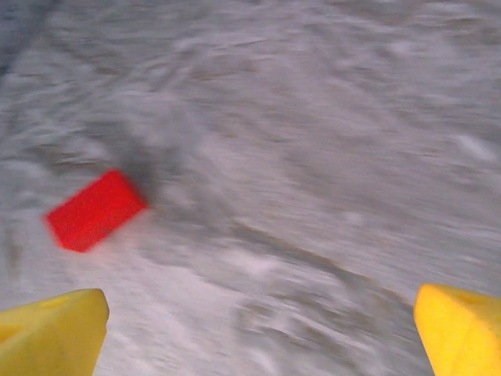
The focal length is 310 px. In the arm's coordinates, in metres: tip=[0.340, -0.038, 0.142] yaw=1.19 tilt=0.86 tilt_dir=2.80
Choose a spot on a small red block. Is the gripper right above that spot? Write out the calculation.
Small red block: pixel (96, 210)
Where the gripper would land: (267, 314)
Gap right in the picture: about -0.120 m
Gap up in the picture: about 0.067 m
Picture right, in the arm's axes = (cos(yaw), sin(yaw)) = (cos(1.19), sin(1.19)) = (0.372, 0.928)
Picture up, in the arm's axes = (-sin(yaw), cos(yaw)) = (-0.928, 0.372)
Move = gap right * picture right + gap up * picture up = -0.120 * (0.372, 0.928) + 0.067 * (-0.928, 0.372) = (-0.107, -0.086) m
New position = tip + move = (0.340, -0.038) + (-0.107, -0.086) = (0.233, -0.124) m
Distance to move = sqrt((-0.107)^2 + (-0.086)^2) = 0.137 m
Lined up (within 0.02 m)? 0.137 >= 0.02, so no
